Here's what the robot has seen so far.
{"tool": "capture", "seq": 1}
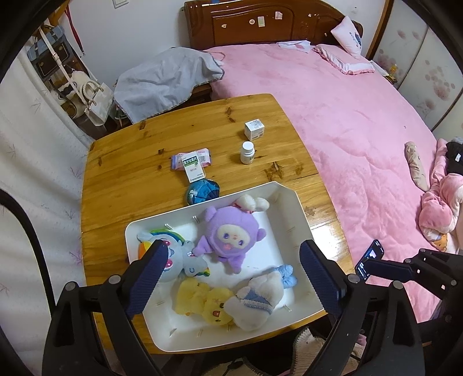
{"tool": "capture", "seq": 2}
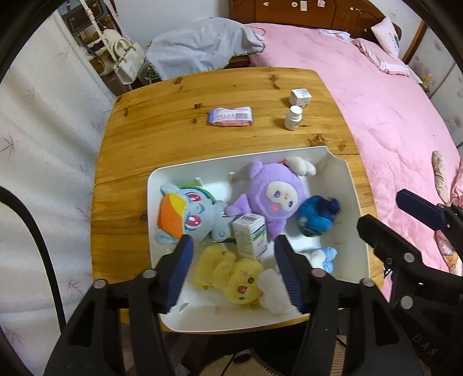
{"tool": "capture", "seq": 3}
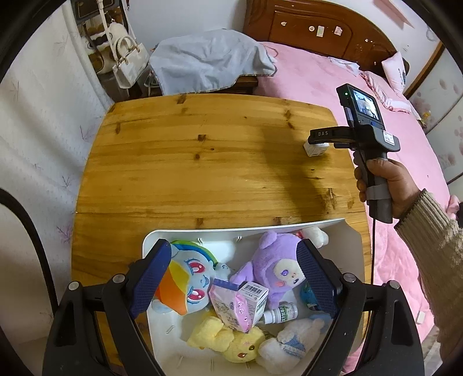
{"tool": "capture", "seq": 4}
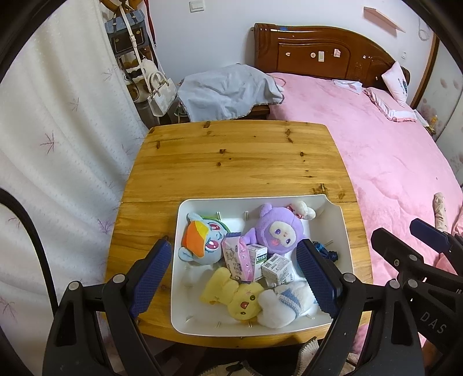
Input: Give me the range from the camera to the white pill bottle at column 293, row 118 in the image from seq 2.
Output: ~317 millimetres
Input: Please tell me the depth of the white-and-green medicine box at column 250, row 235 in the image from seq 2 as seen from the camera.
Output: ~240 millimetres
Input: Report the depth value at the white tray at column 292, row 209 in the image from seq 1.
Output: ~311 millimetres
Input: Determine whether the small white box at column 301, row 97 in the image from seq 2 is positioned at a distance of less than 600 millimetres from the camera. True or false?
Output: true
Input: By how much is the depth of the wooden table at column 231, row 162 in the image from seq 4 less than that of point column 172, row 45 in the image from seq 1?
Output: 331 millimetres
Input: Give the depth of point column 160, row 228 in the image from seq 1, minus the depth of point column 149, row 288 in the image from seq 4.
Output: 248 millimetres
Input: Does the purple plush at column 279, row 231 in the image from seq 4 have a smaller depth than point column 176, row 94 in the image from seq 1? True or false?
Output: true
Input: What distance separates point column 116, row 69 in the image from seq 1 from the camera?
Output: ~748 millimetres
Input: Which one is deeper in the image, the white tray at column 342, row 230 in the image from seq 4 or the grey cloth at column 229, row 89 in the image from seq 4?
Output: the grey cloth
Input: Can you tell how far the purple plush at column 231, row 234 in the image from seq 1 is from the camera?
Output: ~285 millimetres
